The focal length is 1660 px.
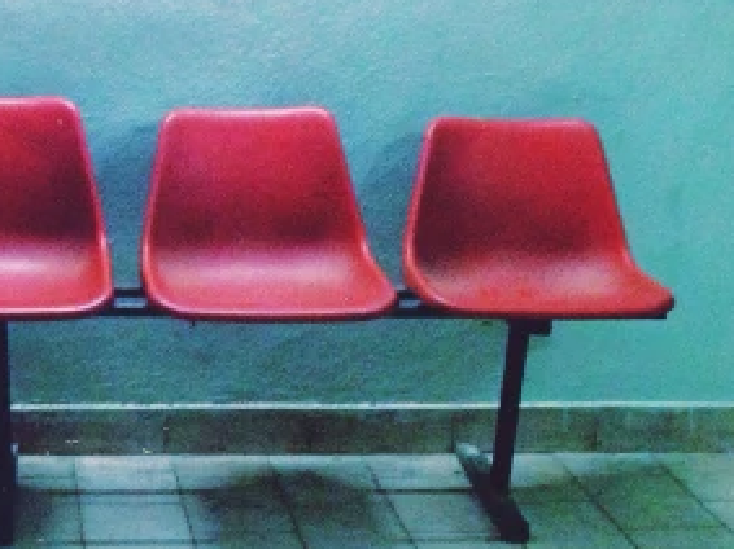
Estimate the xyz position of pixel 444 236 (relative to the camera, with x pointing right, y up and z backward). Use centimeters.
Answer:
(18, 9, -411)

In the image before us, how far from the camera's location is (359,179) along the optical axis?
422 cm

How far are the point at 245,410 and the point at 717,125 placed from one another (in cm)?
138

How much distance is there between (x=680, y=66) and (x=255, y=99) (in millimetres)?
1063

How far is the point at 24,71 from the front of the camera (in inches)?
159

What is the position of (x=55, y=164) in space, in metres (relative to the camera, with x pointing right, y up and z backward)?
(-0.74, 0.26, -3.94)

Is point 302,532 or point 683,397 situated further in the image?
point 683,397

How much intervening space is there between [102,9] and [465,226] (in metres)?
1.02

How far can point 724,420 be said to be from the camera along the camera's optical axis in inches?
177

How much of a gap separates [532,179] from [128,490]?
123cm

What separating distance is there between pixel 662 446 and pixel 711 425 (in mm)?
138

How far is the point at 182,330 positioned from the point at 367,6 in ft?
3.01

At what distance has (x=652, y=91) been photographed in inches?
170

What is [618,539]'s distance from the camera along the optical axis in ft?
12.7

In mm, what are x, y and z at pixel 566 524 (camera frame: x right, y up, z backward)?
(464, -587, -3941)

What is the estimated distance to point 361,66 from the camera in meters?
4.17

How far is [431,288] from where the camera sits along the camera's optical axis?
3827 millimetres

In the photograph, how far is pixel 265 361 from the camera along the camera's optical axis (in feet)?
14.0

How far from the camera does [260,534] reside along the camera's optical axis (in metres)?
3.75
